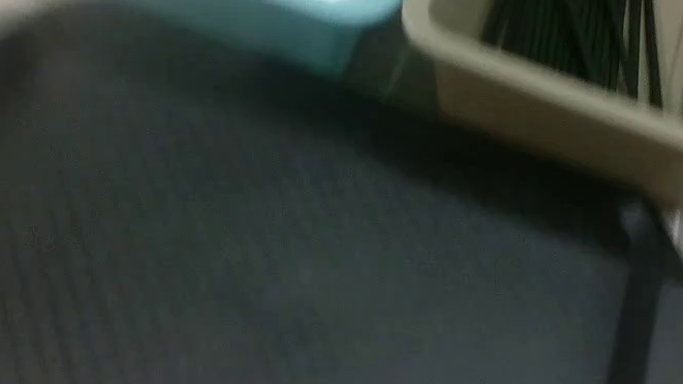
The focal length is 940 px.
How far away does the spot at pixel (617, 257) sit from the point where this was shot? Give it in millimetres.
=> 493 millimetres
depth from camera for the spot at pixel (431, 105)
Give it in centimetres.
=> 55 centimetres
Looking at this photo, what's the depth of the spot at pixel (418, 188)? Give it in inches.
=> 20 inches
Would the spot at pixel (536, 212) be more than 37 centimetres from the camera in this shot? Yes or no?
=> Yes
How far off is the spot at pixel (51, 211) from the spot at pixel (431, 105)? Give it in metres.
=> 0.21 metres
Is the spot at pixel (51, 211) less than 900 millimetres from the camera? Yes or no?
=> Yes
